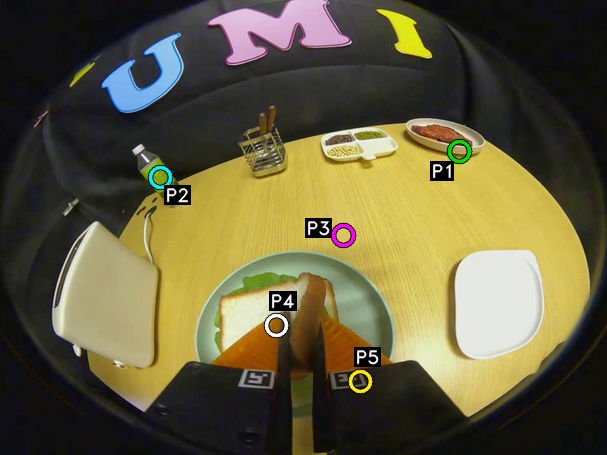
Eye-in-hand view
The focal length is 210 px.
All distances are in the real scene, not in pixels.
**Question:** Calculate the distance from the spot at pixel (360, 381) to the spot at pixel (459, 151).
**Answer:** 0.473m

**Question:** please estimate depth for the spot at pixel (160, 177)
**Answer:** 0.413m

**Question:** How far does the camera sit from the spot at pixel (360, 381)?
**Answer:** 0.057m

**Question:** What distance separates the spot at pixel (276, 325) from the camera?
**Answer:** 0.120m

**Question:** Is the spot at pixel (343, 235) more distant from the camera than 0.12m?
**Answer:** Yes

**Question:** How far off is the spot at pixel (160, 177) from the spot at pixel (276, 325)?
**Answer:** 0.496m

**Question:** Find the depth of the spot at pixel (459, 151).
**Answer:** 0.314m

